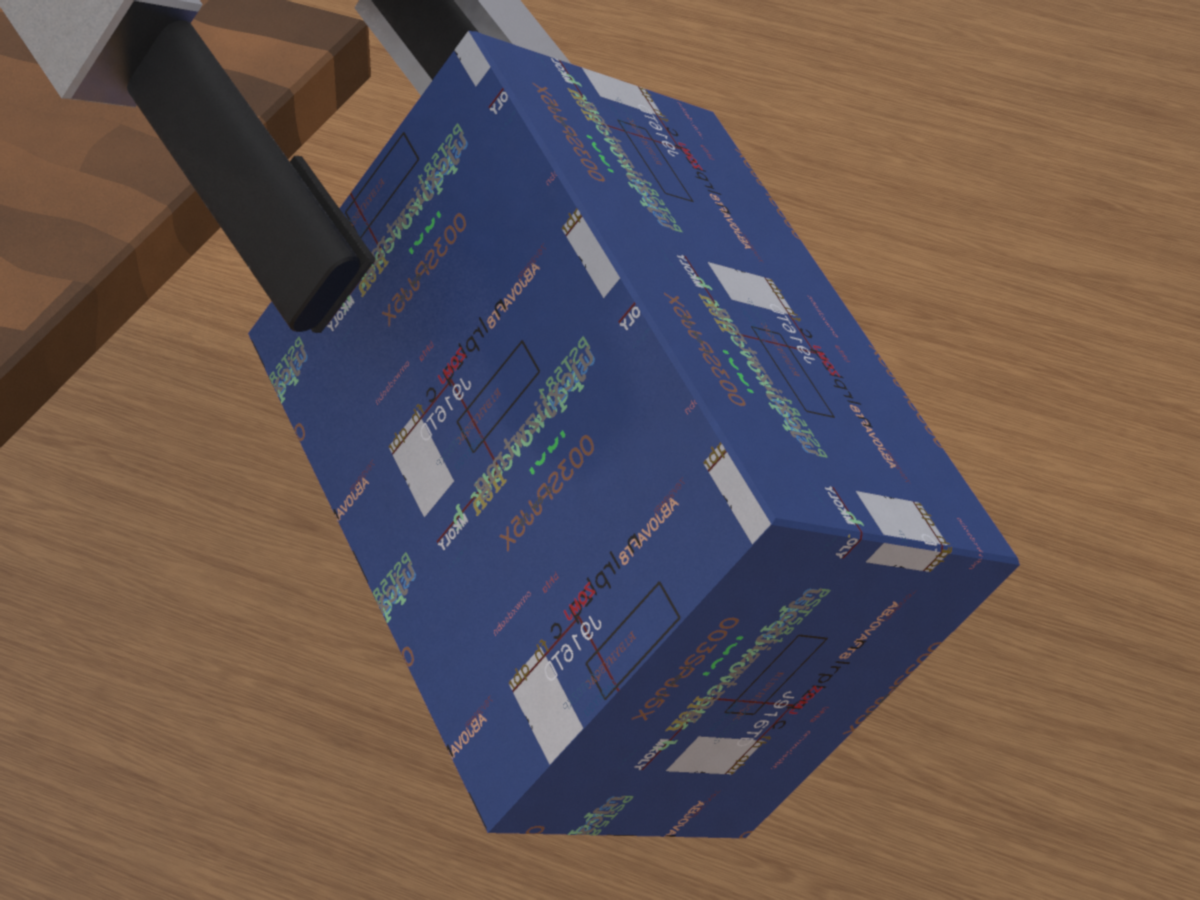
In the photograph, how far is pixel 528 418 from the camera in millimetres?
405

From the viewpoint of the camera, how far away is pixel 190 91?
16.79 inches

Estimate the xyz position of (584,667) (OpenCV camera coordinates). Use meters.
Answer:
(-0.003, 0.035, 0.388)

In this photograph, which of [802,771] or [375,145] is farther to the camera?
[375,145]

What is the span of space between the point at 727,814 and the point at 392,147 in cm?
13.6

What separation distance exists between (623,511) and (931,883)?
108.5 centimetres

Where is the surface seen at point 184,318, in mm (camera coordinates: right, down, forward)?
(-317, -100, 1826)

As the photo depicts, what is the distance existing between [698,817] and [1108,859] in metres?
1.067

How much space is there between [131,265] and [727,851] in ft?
2.442

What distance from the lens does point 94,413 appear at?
1739 millimetres

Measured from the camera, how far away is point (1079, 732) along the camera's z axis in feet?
4.980

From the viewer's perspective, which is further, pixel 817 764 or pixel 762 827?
pixel 762 827

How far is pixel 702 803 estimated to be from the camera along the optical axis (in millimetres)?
425

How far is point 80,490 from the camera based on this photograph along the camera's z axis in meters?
1.676

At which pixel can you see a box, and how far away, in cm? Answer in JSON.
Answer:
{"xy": [620, 459], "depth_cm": 38.8}

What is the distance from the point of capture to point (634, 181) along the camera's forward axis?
1.391 feet

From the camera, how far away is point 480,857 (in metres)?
1.434
